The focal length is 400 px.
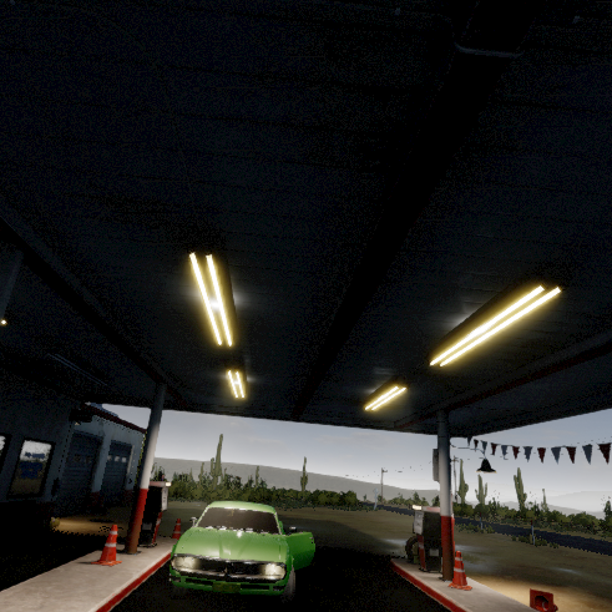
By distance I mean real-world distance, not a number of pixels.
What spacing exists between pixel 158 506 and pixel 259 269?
7.75 meters

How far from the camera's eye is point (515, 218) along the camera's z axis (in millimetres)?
3618

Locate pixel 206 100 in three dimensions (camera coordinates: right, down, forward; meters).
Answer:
(-0.66, -1.32, 2.69)

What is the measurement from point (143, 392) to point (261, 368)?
5.66m

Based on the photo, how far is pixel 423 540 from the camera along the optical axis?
9753mm

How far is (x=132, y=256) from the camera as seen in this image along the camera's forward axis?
4540mm

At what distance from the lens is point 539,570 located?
483 inches

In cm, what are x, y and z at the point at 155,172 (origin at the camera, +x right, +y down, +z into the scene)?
(-125, -108, 331)

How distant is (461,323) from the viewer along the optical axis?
225 inches

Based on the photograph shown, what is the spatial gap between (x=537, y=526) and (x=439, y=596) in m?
38.9

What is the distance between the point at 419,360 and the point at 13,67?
6.68m

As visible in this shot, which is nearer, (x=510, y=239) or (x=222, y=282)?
(x=510, y=239)

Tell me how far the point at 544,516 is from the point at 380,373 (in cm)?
7074

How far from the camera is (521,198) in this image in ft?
11.1

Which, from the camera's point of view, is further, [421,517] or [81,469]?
[81,469]

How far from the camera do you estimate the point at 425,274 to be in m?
4.56

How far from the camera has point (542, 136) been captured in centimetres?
285

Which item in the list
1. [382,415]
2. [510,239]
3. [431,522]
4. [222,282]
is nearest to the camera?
[510,239]

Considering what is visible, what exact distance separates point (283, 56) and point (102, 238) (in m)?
2.84

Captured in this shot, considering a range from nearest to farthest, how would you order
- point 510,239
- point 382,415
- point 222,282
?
point 510,239 < point 222,282 < point 382,415

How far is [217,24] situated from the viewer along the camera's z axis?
2.28 metres

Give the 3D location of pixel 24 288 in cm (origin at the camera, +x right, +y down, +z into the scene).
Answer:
(-407, -24, 554)

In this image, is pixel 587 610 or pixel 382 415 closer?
pixel 587 610
